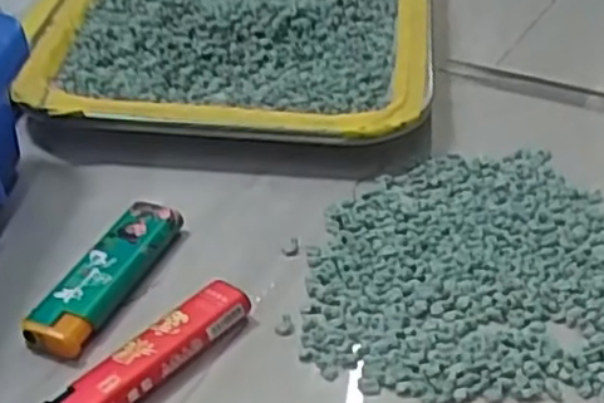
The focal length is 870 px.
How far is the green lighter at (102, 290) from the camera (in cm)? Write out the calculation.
Edges: (163, 205), (39, 352)
True span ≈ 7.2 cm
Apparent span = √((163 − 39)² + (352 − 205)²) = 192 px
Distance from the camera = focal length × true span / apparent span = 870 × 7.2 / 192 = 32.6 cm
